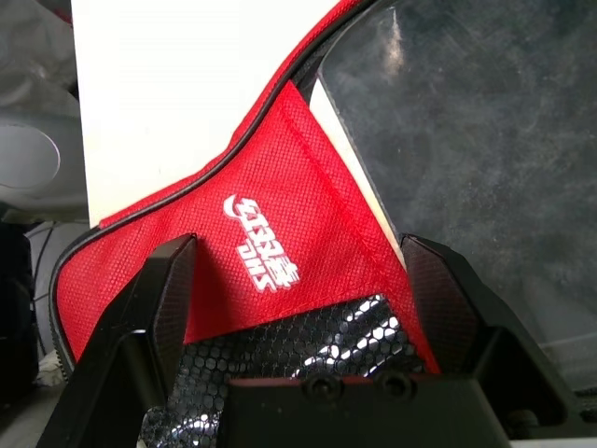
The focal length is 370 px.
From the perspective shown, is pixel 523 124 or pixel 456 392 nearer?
pixel 456 392

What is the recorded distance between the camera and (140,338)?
0.260 ft

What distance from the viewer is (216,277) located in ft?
0.484

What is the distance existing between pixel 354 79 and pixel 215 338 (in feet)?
0.388

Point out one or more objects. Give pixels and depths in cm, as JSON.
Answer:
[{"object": "ping-pong paddle", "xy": [485, 140], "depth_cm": 13.8}]

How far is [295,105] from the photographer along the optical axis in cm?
14.7

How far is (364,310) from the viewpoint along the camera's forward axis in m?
0.142

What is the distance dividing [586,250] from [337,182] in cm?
9.2

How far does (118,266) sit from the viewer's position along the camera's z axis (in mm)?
153

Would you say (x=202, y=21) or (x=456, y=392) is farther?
(x=202, y=21)

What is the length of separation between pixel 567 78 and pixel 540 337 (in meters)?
0.094

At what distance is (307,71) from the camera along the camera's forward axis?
148 millimetres

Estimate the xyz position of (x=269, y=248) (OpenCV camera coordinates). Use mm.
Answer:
(-9, 10, 144)

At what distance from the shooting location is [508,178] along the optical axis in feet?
0.447

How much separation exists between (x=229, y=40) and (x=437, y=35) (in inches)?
3.26

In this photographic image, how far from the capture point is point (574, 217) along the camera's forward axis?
130mm

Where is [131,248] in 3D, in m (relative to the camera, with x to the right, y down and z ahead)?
(-0.067, 0.010, 0.153)
